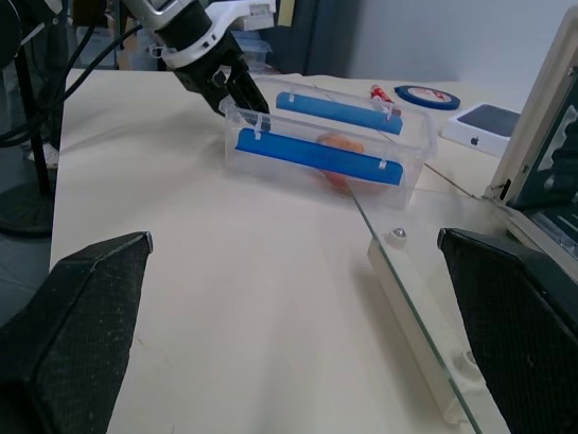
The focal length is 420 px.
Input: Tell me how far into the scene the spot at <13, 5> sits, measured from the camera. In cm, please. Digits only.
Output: 27.9
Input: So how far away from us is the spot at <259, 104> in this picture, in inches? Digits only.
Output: 16.6
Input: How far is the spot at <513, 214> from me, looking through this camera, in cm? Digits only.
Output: 34.4
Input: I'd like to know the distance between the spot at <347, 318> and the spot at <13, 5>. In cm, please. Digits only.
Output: 30.5
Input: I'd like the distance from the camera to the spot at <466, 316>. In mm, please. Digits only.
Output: 91
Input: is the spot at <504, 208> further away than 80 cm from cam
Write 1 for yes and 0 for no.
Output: 0
